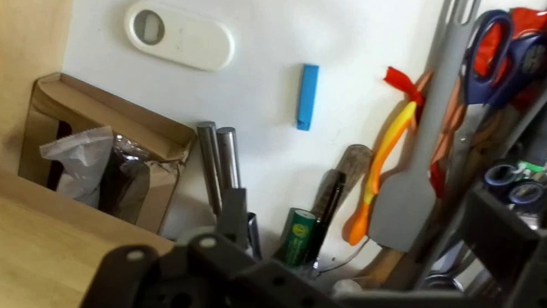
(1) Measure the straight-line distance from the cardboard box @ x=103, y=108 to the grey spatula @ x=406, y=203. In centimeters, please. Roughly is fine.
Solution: 31 cm
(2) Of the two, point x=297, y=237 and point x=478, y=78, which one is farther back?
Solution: point x=297, y=237
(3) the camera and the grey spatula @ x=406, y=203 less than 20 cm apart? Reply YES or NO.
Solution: NO
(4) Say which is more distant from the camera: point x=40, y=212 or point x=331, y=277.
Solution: point x=331, y=277
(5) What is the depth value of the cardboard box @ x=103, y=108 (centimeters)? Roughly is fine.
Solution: 40 cm
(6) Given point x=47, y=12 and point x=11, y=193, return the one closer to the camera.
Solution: point x=11, y=193
